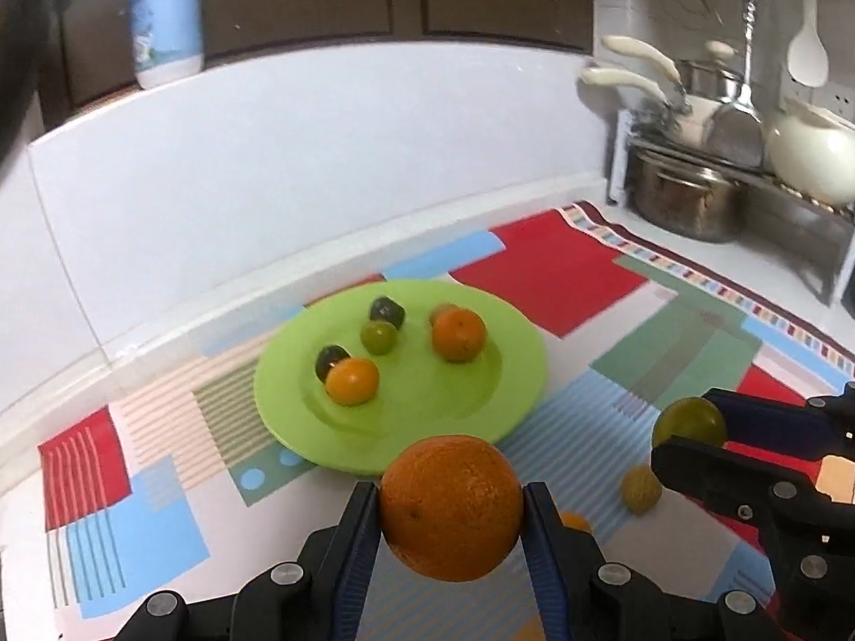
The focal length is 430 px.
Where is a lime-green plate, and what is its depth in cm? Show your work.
Pixel: (425, 396)
Endpoints: (258, 410), (539, 332)
Span in pixels = sqrt((539 - 258)^2 + (410 - 332)^2) = 292 px
True span ≈ 21.8 cm
Depth = focal length * true span / span in pixels = 430 * 21.8 / 292 = 32.1 cm
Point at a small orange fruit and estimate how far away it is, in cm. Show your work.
Pixel: (354, 380)
Endpoints: (325, 381), (378, 381)
Span in pixels = 378 - 325 = 53 px
True span ≈ 3.7 cm
Depth = focal length * true span / span in pixels = 430 * 3.7 / 53 = 30.0 cm
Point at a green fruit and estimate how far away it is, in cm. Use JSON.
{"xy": [695, 418], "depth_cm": 12.7}
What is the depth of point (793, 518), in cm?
7.8
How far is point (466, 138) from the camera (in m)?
0.425
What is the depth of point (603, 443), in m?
0.275
